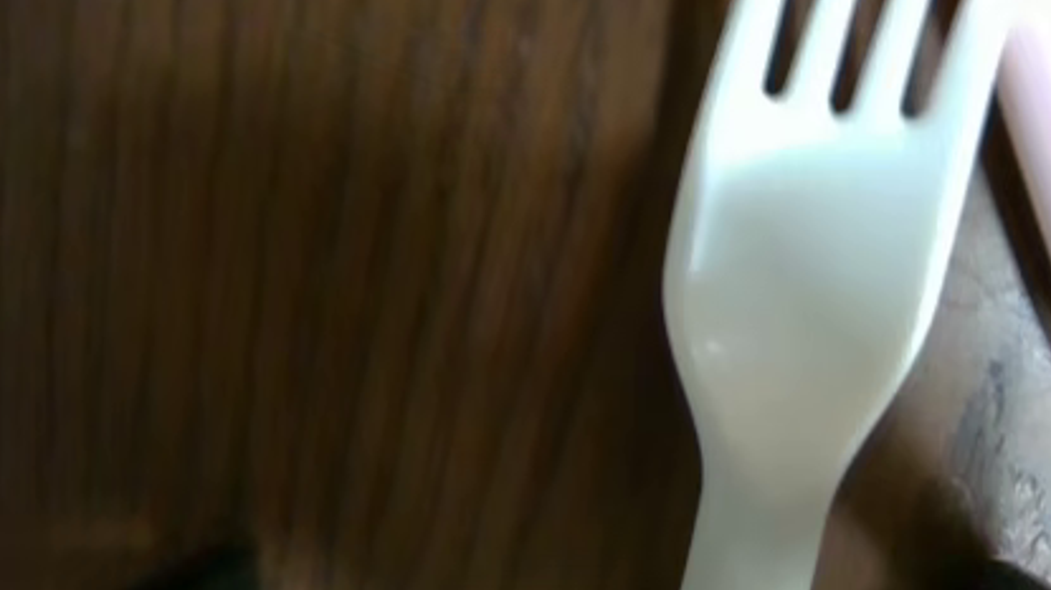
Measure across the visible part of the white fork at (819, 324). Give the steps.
Real size ≈ 2.6 cm
Edge pixels: (664, 285), (917, 350)
Size in the image = √((917 - 664)² + (350 - 285)²) = 261 px
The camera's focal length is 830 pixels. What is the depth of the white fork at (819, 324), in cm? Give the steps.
Depth = focal length × real size / size in the image = 830 × 2.6 / 261 = 8.3 cm
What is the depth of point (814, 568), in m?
0.094
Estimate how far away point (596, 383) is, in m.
0.087
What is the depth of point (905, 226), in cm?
7.7
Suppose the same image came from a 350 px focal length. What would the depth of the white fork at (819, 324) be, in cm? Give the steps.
Depth = focal length × real size / size in the image = 350 × 2.6 / 261 = 3.5 cm
